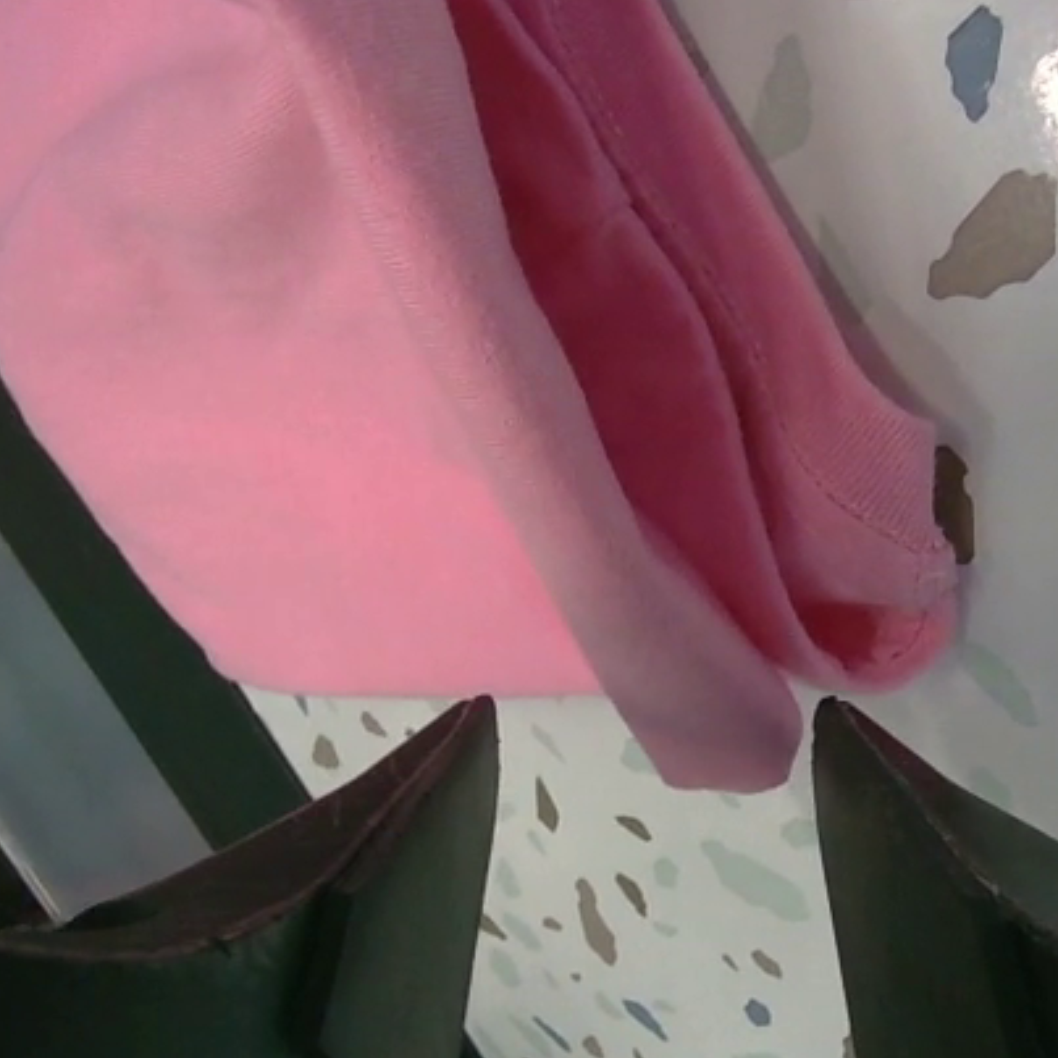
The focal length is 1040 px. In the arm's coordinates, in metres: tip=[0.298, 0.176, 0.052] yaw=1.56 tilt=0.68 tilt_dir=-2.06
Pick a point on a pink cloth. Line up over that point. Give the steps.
Pink cloth: at (458, 374)
Where the gripper would land: (651, 725)
Error right in the picture ≈ -0.016 m
Error up in the picture ≈ 0.055 m
Picture right, in the arm's axes = (cos(yaw), sin(yaw)) = (cos(1.56), sin(1.56)) = (0.011, 1.000)
Picture up, in the arm's axes = (-sin(yaw), cos(yaw)) = (-1.000, 0.011)
Move = error right × picture right + error up × picture up = -0.016 × (0.011, 1.000) + 0.055 × (-1.000, 0.011) = (-0.055, -0.015) m
Target = tip + move = (0.298, 0.176) + (-0.055, -0.015) = (0.243, 0.161) m
Distance to move = √((-0.055)² + (-0.015)²) = 0.057 m
Lined up before the move (within 0.02 m)? 0.057 ≥ 0.02, so no
